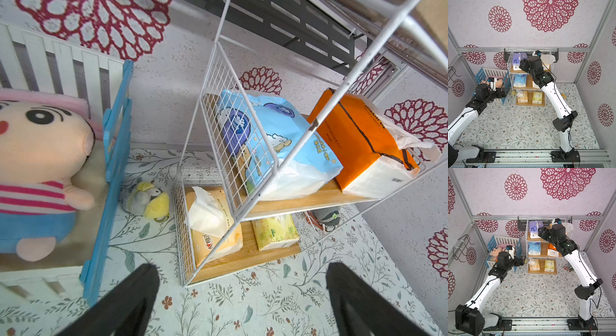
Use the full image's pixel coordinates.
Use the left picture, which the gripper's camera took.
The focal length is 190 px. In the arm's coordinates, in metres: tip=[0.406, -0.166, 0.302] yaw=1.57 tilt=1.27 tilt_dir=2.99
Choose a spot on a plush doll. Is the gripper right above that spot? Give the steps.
Plush doll: at (35, 145)
Spot straight below the gripper: (164, 332)
Offset right in the image ≈ -0.198 m
Offset up in the image ≈ 0.131 m
Image right, in the arm's axes = (cos(yaw), sin(yaw)) = (cos(1.57), sin(1.57)) = (0.001, 1.000)
Image up, in the arm's axes = (-sin(yaw), cos(yaw)) = (-1.000, 0.001)
Move = offset right · image right + offset up · image up = -0.198 · (0.001, 1.000) + 0.131 · (-1.000, 0.001) = (-0.131, -0.198) m
Target = tip + move = (0.406, -0.166) + (-0.131, -0.198) = (0.275, -0.364) m
Distance to move = √((-0.131)² + (-0.198)²) = 0.237 m
Lined up (within 0.02 m)? 0.237 ≥ 0.02, so no
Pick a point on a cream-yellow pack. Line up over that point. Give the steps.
Cream-yellow pack: at (212, 229)
Spot straight below the gripper: (164, 332)
Offset right in the image ≈ 0.037 m
Offset up in the image ≈ 0.133 m
Image right, in the arm's axes = (cos(yaw), sin(yaw)) = (cos(1.57), sin(1.57)) = (0.001, 1.000)
Image up, in the arm's axes = (-sin(yaw), cos(yaw)) = (-1.000, 0.001)
Move = offset right · image right + offset up · image up = 0.037 · (0.001, 1.000) + 0.133 · (-1.000, 0.001) = (-0.133, 0.037) m
Target = tip + move = (0.406, -0.166) + (-0.133, 0.037) = (0.273, -0.129) m
Distance to move = √((-0.133)² + 0.037²) = 0.138 m
Lined up already (within 0.02 m)? 0.138 ≥ 0.02, so no
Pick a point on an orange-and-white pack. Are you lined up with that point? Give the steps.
Orange-and-white pack: at (363, 140)
Spot straight below the gripper: (164, 332)
Offset right in the image ≈ 0.161 m
Offset up in the image ≈ 0.164 m
Image right, in the arm's axes = (cos(yaw), sin(yaw)) = (cos(1.57), sin(1.57)) = (0.001, 1.000)
Image up, in the arm's axes = (-sin(yaw), cos(yaw)) = (-1.000, 0.001)
Move = offset right · image right + offset up · image up = 0.161 · (0.001, 1.000) + 0.164 · (-1.000, 0.001) = (-0.164, 0.161) m
Target = tip + move = (0.406, -0.166) + (-0.164, 0.161) = (0.242, -0.005) m
Distance to move = √((-0.164)² + 0.161²) = 0.230 m
Lined up (within 0.02 m)? 0.230 ≥ 0.02, so no
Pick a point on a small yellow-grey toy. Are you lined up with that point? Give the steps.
Small yellow-grey toy: at (146, 199)
Spot straight below the gripper: (164, 332)
Offset right in the image ≈ -0.088 m
Offset up in the image ≈ 0.170 m
Image right, in the arm's axes = (cos(yaw), sin(yaw)) = (cos(1.57), sin(1.57)) = (0.001, 1.000)
Image up, in the arm's axes = (-sin(yaw), cos(yaw)) = (-1.000, 0.001)
Move = offset right · image right + offset up · image up = -0.088 · (0.001, 1.000) + 0.170 · (-1.000, 0.001) = (-0.170, -0.088) m
Target = tip + move = (0.406, -0.166) + (-0.170, -0.088) = (0.236, -0.254) m
Distance to move = √((-0.170)² + (-0.088)²) = 0.191 m
Lined up (within 0.02 m)? 0.191 ≥ 0.02, so no
